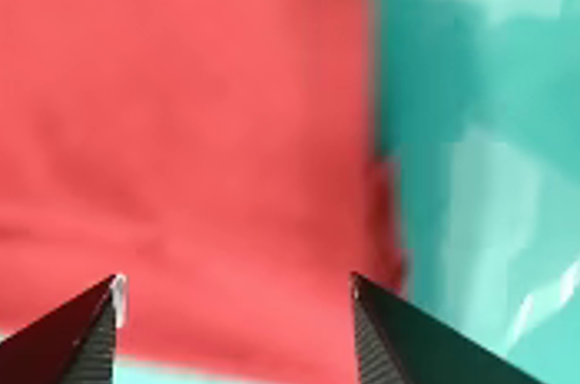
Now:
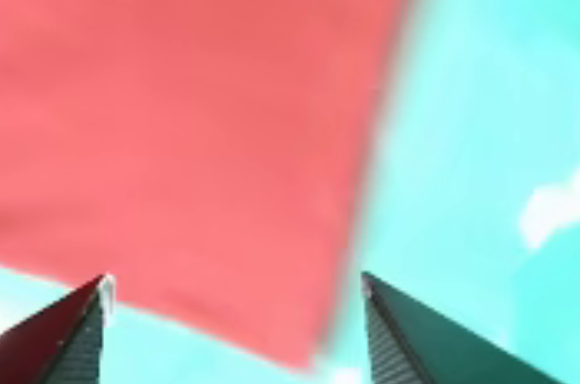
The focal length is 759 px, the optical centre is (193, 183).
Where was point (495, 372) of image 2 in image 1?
on the gripper
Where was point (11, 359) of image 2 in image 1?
on the gripper
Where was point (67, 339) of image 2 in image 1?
on the gripper
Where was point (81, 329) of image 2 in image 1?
on the gripper
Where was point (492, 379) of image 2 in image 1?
on the gripper
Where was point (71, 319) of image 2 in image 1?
on the gripper
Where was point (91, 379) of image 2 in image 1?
on the gripper
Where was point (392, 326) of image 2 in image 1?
on the gripper
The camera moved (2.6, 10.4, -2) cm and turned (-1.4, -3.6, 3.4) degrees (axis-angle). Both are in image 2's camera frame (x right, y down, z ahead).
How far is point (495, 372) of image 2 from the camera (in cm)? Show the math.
Match in image 1: it moves with the camera, so can't triangulate
Estimated depth ~ 12.1 cm
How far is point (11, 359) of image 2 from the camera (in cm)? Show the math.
Match in image 1: it moves with the camera, so can't triangulate
Estimated depth ~ 12.1 cm
